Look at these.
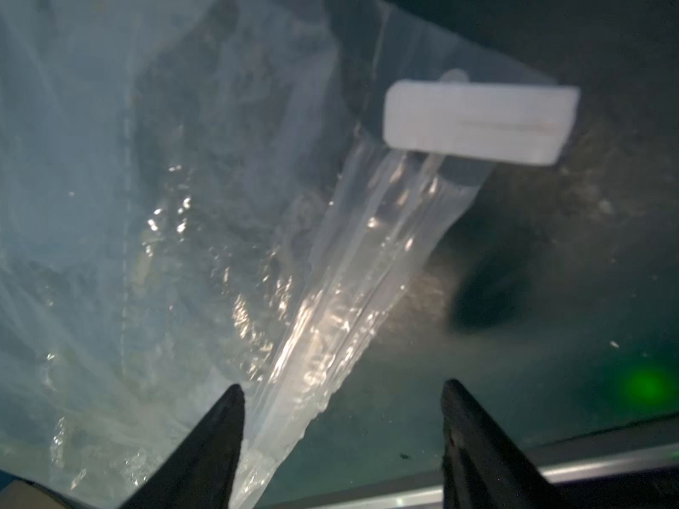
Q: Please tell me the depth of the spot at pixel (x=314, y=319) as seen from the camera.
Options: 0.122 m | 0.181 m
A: 0.122 m
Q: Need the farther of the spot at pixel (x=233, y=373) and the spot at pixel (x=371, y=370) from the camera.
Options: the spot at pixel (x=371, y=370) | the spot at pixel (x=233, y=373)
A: the spot at pixel (x=233, y=373)
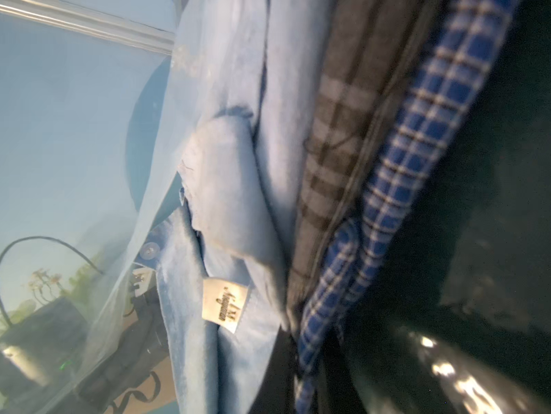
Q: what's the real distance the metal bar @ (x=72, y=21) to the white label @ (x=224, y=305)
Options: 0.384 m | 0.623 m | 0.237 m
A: 0.623 m
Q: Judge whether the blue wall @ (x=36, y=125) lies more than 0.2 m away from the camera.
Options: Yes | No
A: Yes
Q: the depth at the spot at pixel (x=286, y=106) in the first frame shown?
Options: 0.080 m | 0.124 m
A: 0.080 m
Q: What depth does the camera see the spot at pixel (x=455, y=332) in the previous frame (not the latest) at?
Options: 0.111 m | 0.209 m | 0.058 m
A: 0.111 m
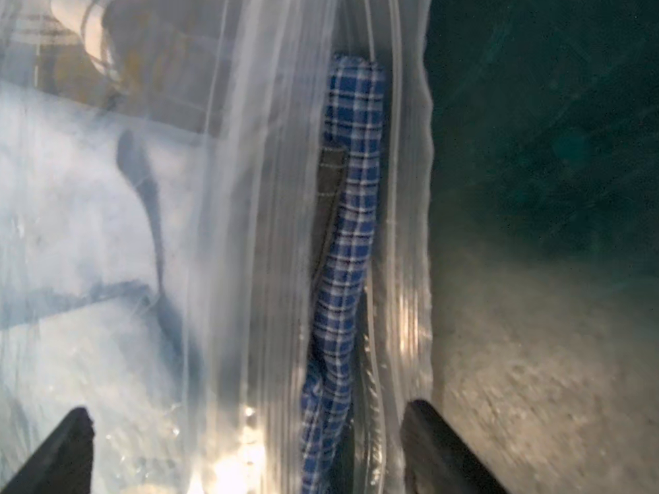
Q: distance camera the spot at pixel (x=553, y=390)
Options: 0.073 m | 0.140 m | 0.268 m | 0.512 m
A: 0.140 m
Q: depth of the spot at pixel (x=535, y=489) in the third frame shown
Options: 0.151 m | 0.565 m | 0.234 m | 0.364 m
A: 0.151 m
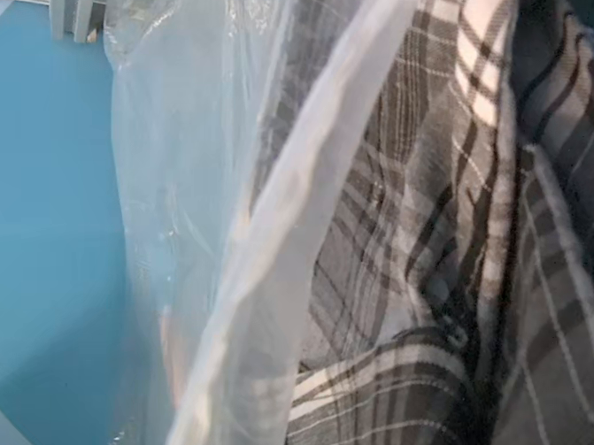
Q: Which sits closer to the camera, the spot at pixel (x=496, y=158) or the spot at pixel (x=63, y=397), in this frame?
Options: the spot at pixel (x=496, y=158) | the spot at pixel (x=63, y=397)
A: the spot at pixel (x=496, y=158)
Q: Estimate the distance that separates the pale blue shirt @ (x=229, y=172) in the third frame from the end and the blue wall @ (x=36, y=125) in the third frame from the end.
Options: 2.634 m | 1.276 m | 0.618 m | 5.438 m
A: 0.618 m
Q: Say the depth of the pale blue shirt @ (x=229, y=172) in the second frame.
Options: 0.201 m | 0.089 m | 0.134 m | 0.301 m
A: 0.089 m
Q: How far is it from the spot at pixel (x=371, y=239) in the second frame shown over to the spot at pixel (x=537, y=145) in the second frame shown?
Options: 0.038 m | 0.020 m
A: 0.038 m
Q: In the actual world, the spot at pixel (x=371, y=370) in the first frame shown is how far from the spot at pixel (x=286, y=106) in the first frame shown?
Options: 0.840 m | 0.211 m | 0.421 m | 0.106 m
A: 0.106 m
